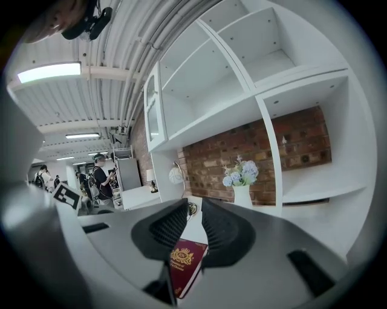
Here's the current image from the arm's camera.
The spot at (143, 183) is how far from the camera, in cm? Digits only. 241.6
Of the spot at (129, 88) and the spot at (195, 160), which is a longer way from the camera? spot at (129, 88)
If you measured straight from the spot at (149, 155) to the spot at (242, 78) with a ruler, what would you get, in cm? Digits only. 183.3
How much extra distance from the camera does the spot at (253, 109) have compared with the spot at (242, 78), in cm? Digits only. 7.1
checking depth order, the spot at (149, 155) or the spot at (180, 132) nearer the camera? spot at (180, 132)
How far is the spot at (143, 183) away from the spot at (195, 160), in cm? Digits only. 238.9
